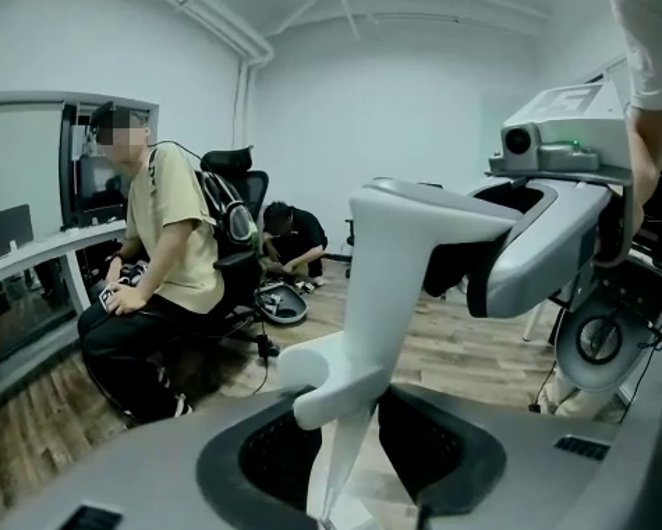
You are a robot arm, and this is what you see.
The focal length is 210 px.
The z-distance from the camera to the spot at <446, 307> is 170 centimeters.
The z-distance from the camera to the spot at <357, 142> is 236 centimeters.
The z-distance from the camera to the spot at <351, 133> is 234 centimeters.
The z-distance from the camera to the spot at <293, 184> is 272 centimeters.
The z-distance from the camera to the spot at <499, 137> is 180 centimeters.
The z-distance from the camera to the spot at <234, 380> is 94 centimeters.
